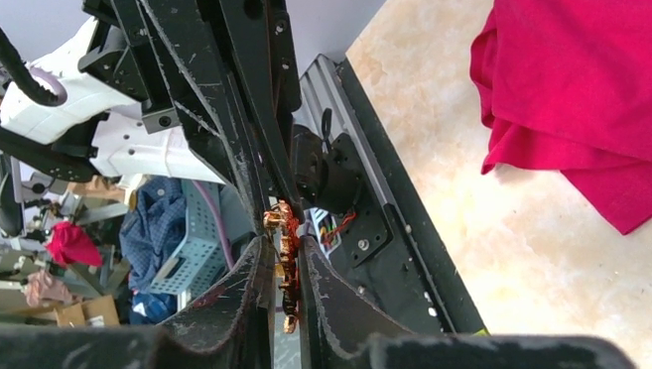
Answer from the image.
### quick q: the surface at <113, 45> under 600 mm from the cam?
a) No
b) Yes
b

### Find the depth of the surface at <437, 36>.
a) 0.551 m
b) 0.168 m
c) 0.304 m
a

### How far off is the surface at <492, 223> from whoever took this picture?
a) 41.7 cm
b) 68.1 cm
a

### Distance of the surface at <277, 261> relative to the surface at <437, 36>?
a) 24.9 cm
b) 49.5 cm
b

